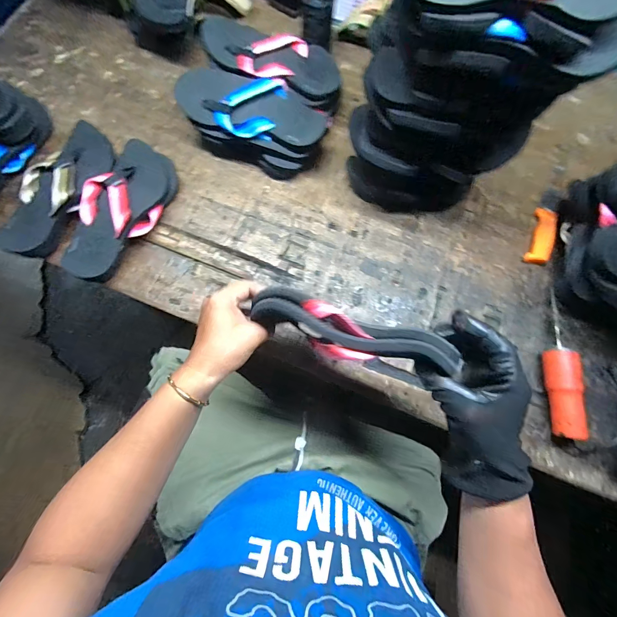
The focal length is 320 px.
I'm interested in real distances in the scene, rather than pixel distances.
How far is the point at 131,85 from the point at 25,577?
0.772 metres

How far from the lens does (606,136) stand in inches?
25.44

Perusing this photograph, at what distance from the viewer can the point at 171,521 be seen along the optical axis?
43.0 cm

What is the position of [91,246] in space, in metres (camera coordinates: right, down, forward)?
(-0.338, -0.096, 0.497)

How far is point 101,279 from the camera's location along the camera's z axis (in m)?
0.509

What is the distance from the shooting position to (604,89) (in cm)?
68.2

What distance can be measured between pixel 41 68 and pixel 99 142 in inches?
11.23

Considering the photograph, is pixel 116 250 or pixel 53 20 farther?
pixel 53 20

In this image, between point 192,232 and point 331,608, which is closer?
point 331,608

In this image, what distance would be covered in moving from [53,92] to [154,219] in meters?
0.367

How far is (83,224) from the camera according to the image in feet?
1.658

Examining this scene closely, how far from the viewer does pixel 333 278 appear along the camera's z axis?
0.544 metres

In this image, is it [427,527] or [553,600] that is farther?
[427,527]

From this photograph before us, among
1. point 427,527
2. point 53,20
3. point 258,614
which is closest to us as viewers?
point 258,614

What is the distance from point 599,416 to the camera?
1.636ft

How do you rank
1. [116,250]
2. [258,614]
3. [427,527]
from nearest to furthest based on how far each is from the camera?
[258,614], [427,527], [116,250]

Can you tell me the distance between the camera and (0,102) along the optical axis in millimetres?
513

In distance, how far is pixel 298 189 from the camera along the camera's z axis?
23.07 inches

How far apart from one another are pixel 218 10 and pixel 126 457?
834 mm

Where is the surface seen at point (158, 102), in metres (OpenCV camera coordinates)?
(-0.299, -0.410, 0.636)

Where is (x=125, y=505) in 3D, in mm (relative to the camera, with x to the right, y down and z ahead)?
(-181, 194, 314)

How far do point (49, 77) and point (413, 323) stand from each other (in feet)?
2.771

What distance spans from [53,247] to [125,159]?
0.612ft
